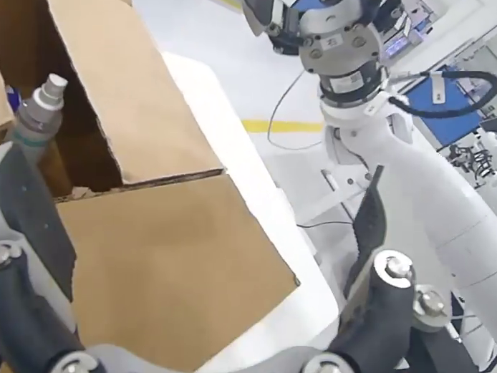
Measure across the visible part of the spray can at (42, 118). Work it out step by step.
True span ~ 3.6 cm
Edges: (19, 106), (58, 126)
Apparent span = sqrt((58 - 19)**2 + (126 - 106)**2) = 44 px
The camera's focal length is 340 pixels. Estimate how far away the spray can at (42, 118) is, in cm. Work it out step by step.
Distance from the camera = focal length * true span / apparent span = 340 * 3.6 / 44 = 27.8 cm
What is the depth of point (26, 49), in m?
0.376
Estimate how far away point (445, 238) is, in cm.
35.0
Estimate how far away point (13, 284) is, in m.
0.072
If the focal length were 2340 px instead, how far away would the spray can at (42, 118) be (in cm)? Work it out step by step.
Distance from the camera = focal length * true span / apparent span = 2340 * 3.6 / 44 = 191.5 cm
